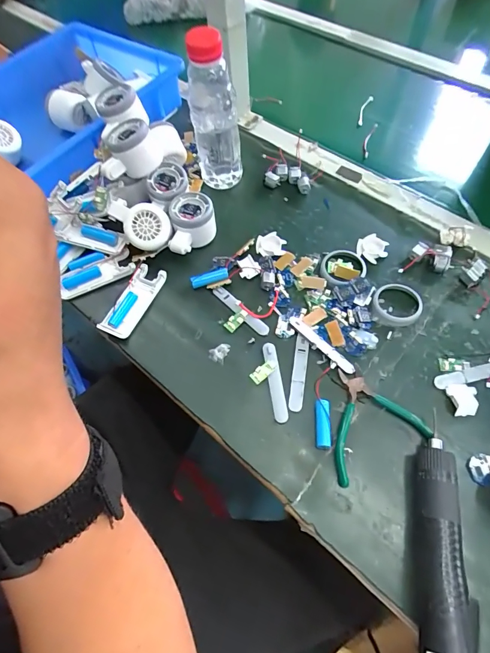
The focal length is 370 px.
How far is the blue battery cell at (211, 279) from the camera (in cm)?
49.3
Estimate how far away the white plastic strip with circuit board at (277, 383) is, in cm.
42.8
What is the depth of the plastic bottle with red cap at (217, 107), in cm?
50.0
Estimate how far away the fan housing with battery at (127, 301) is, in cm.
48.0
